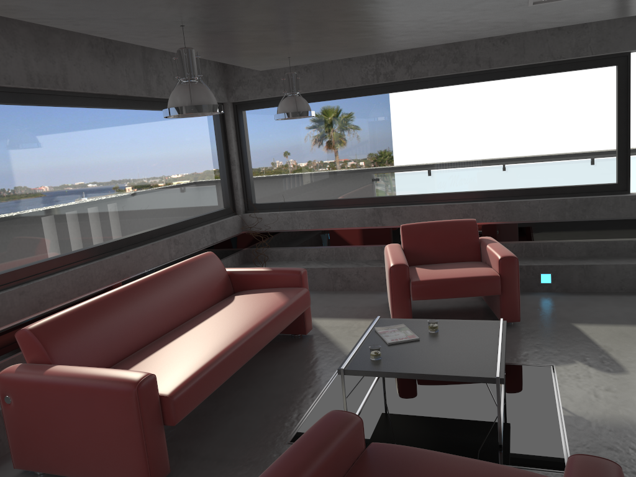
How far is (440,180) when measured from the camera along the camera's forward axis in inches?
265

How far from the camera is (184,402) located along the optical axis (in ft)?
10.5

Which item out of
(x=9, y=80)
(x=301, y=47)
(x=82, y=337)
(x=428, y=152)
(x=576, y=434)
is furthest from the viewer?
(x=428, y=152)

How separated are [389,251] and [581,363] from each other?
209cm

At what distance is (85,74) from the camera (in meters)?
4.85

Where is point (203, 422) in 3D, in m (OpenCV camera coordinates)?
(-0.79, 1.27, 3.81)

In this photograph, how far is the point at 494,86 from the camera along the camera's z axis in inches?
249

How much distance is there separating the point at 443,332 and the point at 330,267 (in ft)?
9.91

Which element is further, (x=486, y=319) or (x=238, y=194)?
(x=238, y=194)

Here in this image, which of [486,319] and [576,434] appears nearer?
[576,434]

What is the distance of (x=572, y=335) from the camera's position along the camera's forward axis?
4746 millimetres

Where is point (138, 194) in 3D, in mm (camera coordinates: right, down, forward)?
(-1860, -455, 5719)

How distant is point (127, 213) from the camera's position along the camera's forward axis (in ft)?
18.2

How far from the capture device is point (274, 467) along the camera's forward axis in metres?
2.02

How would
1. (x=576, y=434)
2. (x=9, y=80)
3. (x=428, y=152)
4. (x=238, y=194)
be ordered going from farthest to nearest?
(x=238, y=194) → (x=428, y=152) → (x=9, y=80) → (x=576, y=434)

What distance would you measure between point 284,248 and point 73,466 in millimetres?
4489

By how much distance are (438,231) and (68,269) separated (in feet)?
11.8

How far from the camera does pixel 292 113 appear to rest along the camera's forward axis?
5085 mm

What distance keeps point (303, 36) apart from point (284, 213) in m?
3.29

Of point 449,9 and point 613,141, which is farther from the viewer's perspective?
point 613,141

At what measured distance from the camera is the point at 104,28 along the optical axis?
3.41 metres

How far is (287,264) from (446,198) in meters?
2.20

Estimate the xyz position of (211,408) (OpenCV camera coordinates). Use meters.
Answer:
(-0.78, 1.24, 4.02)
